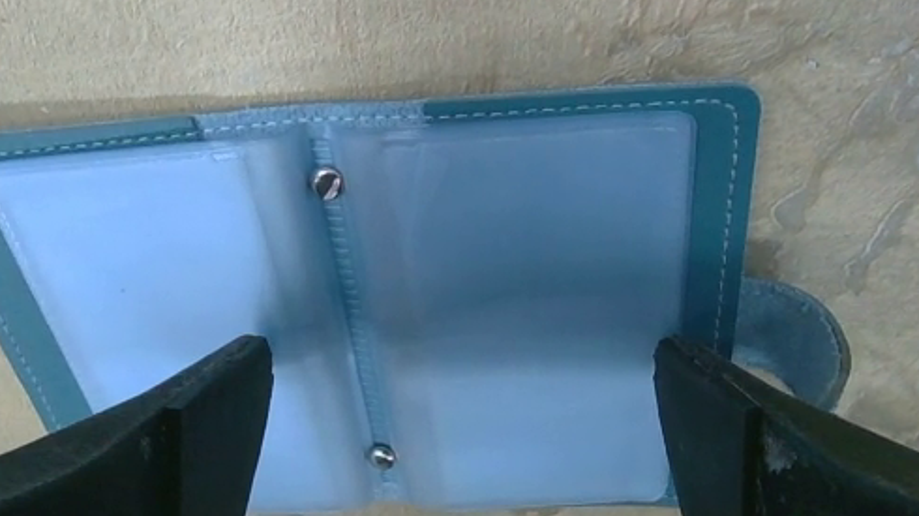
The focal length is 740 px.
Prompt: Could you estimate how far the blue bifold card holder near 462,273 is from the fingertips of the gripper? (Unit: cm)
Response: around 1.6 centimetres

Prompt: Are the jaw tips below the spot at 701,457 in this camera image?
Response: no

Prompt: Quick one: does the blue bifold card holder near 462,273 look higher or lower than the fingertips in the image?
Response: higher

